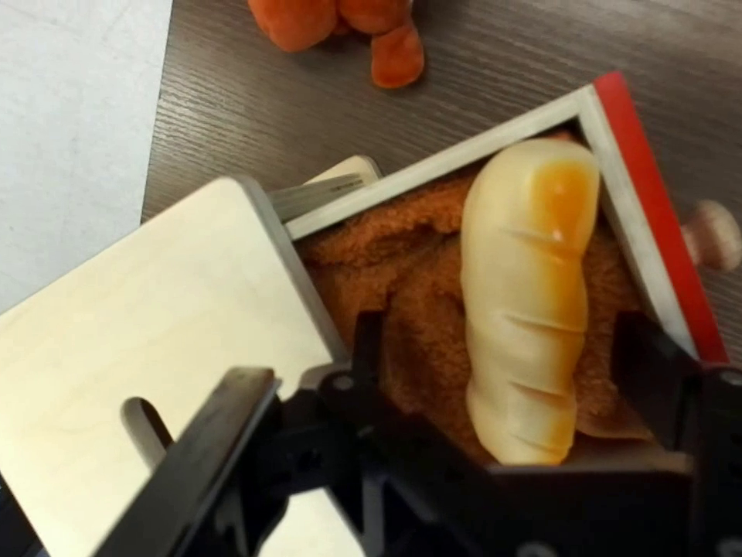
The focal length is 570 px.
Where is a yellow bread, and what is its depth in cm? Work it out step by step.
Position in the image: (530, 207)
Endpoints: (464, 295), (587, 306)
Size in pixels = √((587 - 464)² + (306 - 295)²) = 123 px
Real size ≈ 3.2 cm
Distance from the camera = focal length · real size / size in pixels = 570 · 3.2 / 123 = 14.8 cm
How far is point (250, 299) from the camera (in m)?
0.16
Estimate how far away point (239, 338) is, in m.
0.17
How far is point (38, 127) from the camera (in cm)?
118.9
